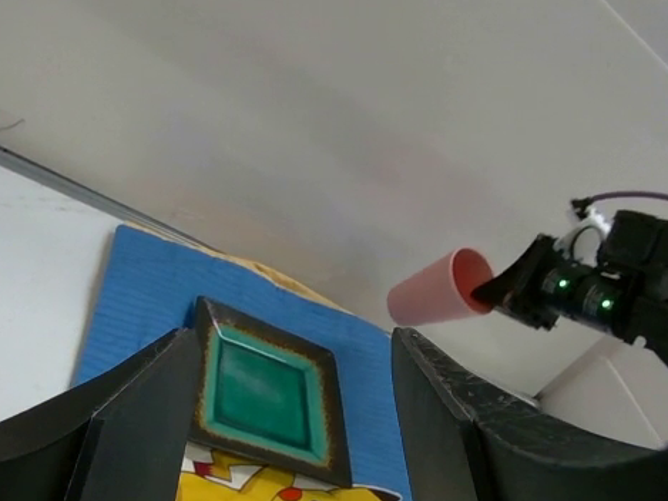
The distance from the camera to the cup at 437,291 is 67.4 centimeters.
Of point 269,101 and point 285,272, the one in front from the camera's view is point 269,101.
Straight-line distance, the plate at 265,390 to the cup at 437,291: 23.7 centimeters.
